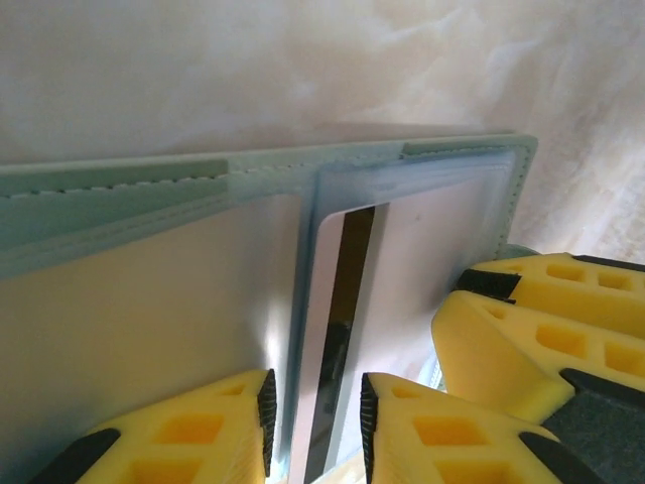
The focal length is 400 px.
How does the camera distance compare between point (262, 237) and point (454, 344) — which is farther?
point (454, 344)

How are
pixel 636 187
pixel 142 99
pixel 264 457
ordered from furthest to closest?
1. pixel 636 187
2. pixel 264 457
3. pixel 142 99

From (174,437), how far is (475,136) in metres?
0.100

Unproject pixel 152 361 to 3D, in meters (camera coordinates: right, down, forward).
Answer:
(-0.030, 0.022, 0.074)

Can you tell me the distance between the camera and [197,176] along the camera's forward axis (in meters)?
0.064

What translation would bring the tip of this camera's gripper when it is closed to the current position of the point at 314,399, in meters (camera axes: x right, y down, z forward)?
(-0.001, 0.009, 0.016)

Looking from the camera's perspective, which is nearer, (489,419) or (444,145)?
(489,419)

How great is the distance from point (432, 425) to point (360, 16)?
75mm

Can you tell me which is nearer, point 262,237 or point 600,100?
point 262,237

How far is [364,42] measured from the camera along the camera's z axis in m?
0.074

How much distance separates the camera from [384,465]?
6.8 centimetres

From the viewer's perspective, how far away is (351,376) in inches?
4.54

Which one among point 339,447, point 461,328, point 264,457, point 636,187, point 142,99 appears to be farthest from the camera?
point 636,187

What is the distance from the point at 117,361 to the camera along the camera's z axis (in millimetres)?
69

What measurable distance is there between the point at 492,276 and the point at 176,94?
10.1 centimetres

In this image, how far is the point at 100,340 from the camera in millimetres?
66

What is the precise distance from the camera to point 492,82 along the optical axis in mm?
102

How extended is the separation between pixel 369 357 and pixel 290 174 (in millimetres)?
66

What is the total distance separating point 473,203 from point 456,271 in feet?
0.080

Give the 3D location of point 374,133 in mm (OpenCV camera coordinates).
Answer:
(13, -24, 85)

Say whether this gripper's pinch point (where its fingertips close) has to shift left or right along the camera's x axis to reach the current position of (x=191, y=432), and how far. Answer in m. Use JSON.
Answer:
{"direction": "left", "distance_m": 0.023}

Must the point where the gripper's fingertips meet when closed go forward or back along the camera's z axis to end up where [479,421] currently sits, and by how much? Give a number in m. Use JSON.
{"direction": "back", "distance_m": 0.026}

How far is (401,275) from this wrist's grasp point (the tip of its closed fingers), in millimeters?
37

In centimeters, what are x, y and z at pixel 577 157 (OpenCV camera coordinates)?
(10.3, -3.4, 15.4)

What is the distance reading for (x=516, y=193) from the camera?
0.130 metres

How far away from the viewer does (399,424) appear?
0.066 m

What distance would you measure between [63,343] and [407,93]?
0.081m
